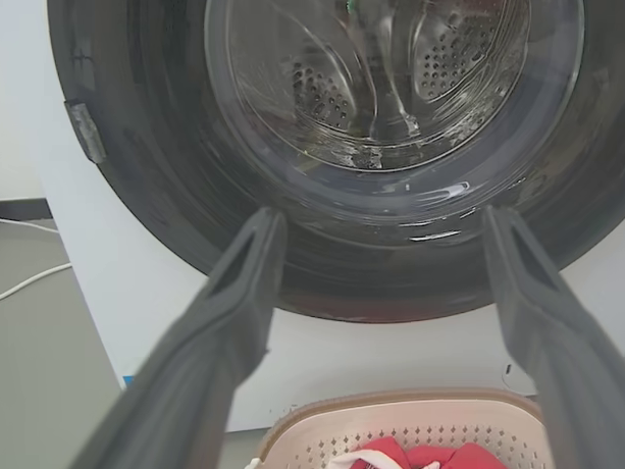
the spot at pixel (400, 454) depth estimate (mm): 514
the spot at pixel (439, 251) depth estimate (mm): 452
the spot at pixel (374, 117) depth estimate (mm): 462
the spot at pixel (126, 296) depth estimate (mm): 530
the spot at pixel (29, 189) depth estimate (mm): 1139
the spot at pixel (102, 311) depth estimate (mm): 542
